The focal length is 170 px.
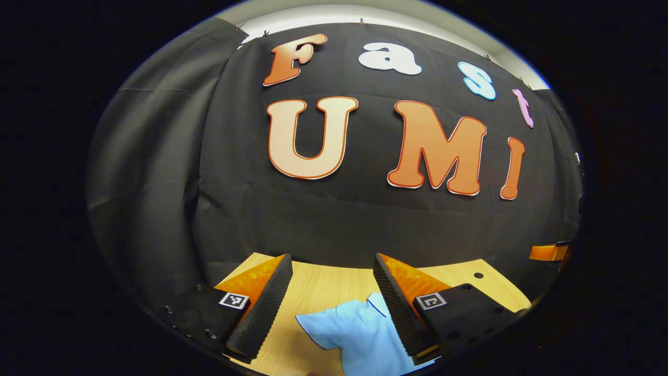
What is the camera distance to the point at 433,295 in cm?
6.4

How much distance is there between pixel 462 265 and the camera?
552 millimetres

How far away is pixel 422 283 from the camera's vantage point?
0.087 m

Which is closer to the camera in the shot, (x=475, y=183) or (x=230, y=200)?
(x=475, y=183)

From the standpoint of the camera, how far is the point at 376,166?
0.508 meters

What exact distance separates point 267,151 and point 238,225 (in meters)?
0.361

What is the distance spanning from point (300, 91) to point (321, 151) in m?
0.272

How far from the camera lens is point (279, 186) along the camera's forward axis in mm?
582

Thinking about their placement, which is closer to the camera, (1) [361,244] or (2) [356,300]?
(2) [356,300]

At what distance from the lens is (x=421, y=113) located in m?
0.425

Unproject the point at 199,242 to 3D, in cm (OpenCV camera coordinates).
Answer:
(-54.0, 23.2, 47.6)

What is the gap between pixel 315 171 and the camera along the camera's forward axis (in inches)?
21.55

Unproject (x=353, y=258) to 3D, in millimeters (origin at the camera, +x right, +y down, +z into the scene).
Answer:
(76, 303, 612)

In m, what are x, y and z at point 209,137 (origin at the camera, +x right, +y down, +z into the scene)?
(-0.473, -0.234, 0.469)

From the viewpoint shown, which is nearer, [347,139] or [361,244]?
[347,139]

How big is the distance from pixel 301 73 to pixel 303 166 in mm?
416

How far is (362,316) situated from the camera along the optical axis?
1.140ft

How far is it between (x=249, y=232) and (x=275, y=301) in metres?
0.628

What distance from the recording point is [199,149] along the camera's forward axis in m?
0.453

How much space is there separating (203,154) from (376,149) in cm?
62.2

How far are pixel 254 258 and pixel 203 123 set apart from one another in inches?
26.10
